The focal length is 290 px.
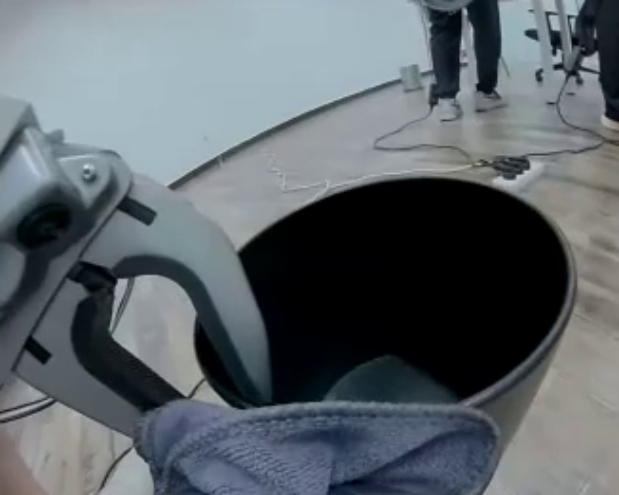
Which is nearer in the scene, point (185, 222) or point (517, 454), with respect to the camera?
point (185, 222)

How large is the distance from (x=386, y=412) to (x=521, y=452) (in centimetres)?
28.5

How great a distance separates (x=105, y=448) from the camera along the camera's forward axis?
379 mm

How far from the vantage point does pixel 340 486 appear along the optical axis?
0.070 metres

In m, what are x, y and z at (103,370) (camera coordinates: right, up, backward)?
(-0.086, -0.046, -0.094)

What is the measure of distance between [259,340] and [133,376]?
0.060 meters

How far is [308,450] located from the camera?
0.071m

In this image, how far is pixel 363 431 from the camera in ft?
0.246

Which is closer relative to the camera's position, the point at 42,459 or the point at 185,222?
the point at 185,222

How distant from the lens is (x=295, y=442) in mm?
72

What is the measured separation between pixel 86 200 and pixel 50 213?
1.4 centimetres

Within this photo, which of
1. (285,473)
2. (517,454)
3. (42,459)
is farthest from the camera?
(42,459)

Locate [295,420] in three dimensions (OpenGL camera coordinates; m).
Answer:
(-0.004, -0.049, -0.073)

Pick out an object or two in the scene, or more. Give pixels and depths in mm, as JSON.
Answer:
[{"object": "blue-grey cloth", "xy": [310, 454], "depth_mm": 71}]

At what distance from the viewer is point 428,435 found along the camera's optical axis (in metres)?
0.079

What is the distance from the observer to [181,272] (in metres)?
0.108

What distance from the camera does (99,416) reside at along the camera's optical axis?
8.8cm
